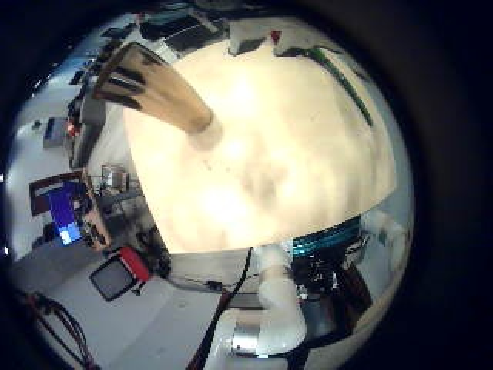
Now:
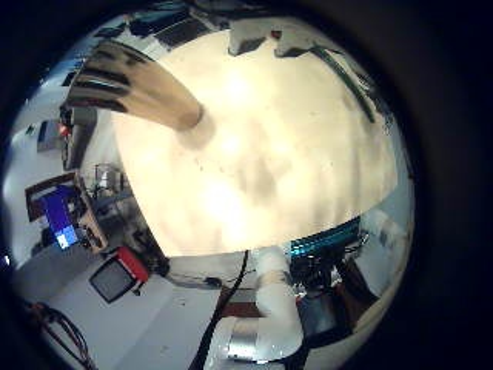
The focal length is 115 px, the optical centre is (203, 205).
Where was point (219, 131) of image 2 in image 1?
[227, 135]
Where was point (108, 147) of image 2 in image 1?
[116, 147]
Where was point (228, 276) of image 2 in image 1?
[229, 281]
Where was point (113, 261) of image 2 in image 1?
[115, 259]
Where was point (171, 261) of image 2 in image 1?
[173, 262]
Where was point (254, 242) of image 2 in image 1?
[257, 240]
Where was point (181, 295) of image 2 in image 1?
[181, 297]
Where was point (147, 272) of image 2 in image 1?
[148, 272]
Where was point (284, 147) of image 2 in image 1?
[286, 150]
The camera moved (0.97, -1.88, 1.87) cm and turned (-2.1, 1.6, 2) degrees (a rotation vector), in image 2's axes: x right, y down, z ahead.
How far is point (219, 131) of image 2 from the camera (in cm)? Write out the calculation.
In image 1: (227, 135)
Lens distortion: too large to triangulate
Depth ≈ 25.8 cm
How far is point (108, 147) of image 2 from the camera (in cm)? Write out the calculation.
In image 1: (116, 147)
Lens distortion: too large to triangulate
Depth ≈ 142.4 cm
